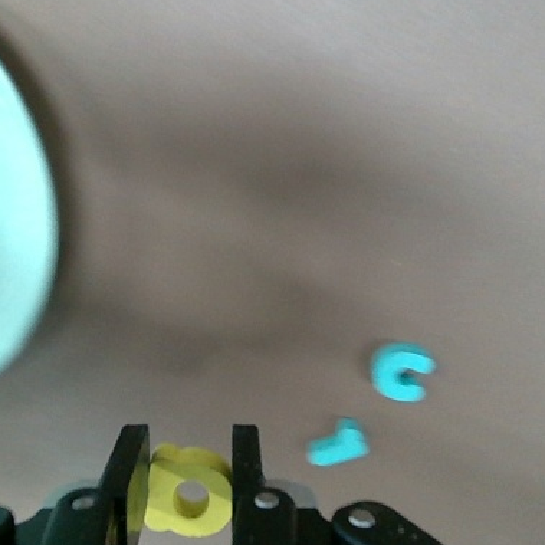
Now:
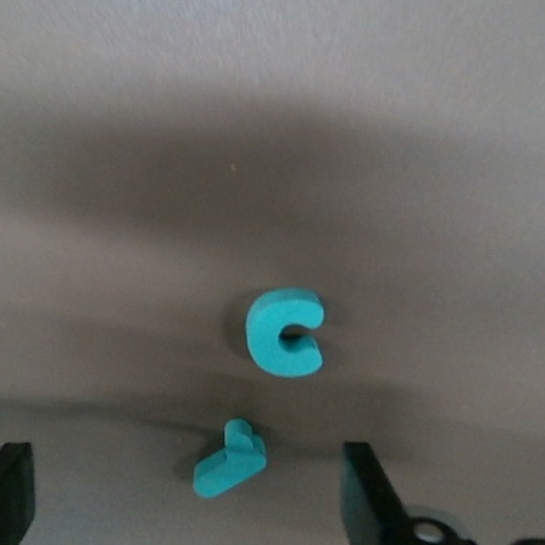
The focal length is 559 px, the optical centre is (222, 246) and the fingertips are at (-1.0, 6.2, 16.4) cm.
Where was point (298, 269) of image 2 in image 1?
[420, 333]
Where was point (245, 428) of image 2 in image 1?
[353, 426]
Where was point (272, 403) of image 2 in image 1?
[380, 414]
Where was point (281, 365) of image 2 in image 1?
[393, 392]
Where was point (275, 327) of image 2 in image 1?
[396, 367]
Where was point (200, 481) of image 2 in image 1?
[313, 453]
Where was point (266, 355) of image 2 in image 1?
[387, 384]
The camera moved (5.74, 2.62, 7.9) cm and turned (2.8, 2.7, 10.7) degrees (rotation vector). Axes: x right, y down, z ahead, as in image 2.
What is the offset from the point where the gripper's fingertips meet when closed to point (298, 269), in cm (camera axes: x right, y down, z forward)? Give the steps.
Same point in image 1: (420, 333)
Lens distortion: small
Corrected for the turn = (420, 333) rotated by (-2.8, -2.7, -10.7) degrees = (407, 324)
Disparity in x = 407 - 298 = 109 px
Pixels from centre = 407 - 222 = 185 px
Depth = (focal length · move right - pixels from centre · move ahead) / disparity = (559 · 5.74 - 185 · 7.9) / 109 = (3208.66 - 1461.5) / 109 = 1747.16 / 109 = 16.0 cm
Right of the camera = (x - centre x) · depth / focal length = (298 - 222) · 16.0 / 559 = 2.2 cm
Down from the camera = (y - centre y) · depth / focal length = (269 - 246) · 16.0 / 559 = 0.7 cm
From the fingertips = (right, down, depth) - fingertips = (2.2, 0.7, 16.0) - (-1.0, 6.2, 16.4) = (3.2, -5.5, -0.4) cm
Between the fingers? no
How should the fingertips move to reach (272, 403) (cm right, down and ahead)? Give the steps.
Same point in image 1: (380, 414)
Lens distortion: small
Corrected for the turn = (380, 414) rotated by (-2.8, -2.7, -10.7) degrees = (385, 412)
Disparity in x = 385 - 272 = 113 px
Pixels from centre = 385 - 222 = 163 px
Depth = (focal length · move right - pixels from centre · move ahead) / disparity = (559 · 5.74 - 163 · 7.9) / 113 = (3208.66 - 1287.7) / 113 = 1920.96 / 113 = 17.0 cm
Right of the camera = (x - centre x) · depth / focal length = (272 - 222) · 17.0 / 559 = 1.5 cm
Down from the camera = (y - centre y) · depth / focal length = (403 - 246) · 17.0 / 559 = 4.8 cm
From the fingertips = (right, down, depth) - fingertips = (1.5, 4.8, 17.0) - (-1.0, 6.2, 16.4) = (2.5, -1.4, 0.6) cm
Between the fingers? maybe
